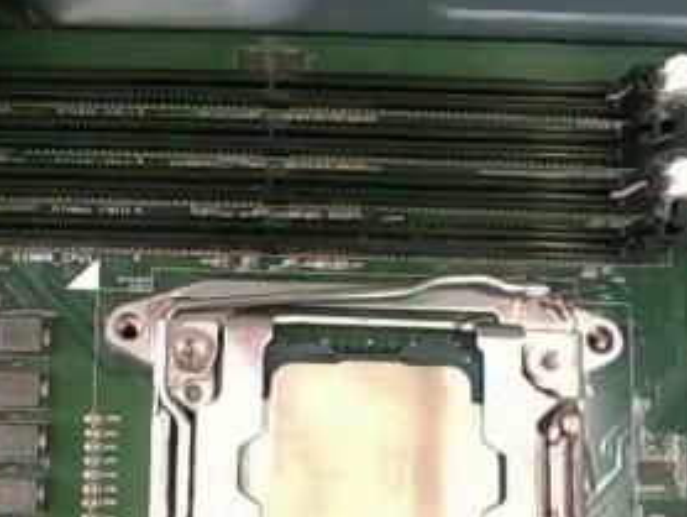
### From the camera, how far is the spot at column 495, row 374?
7.7 inches

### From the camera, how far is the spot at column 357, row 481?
7.3 inches

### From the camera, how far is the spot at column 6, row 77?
7.6 inches

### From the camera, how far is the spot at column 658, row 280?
8.4 inches

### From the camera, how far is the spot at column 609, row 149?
8.3 inches

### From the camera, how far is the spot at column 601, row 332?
8.2 inches

